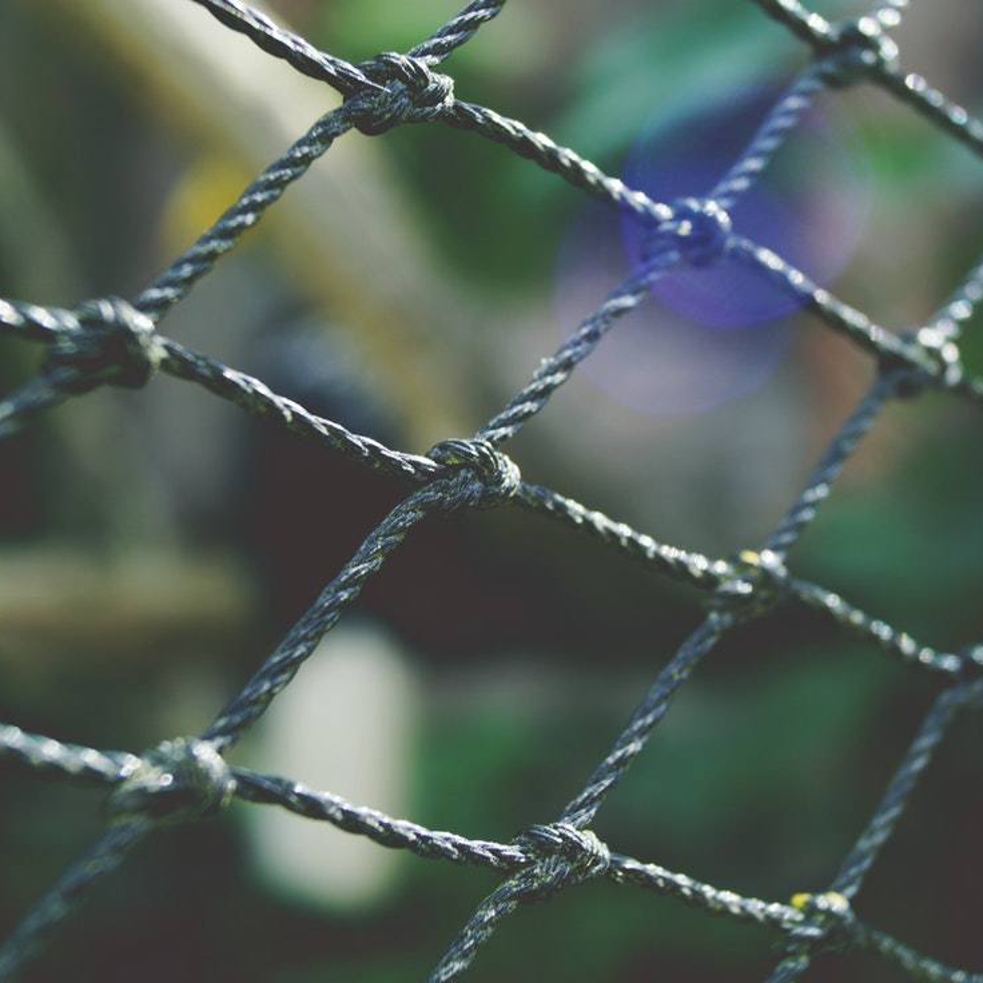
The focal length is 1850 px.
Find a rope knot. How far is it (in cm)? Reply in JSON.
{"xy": [174, 784], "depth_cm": 16.1}
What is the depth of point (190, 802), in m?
0.161
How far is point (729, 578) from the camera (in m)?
0.184
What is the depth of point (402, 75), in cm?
17.1
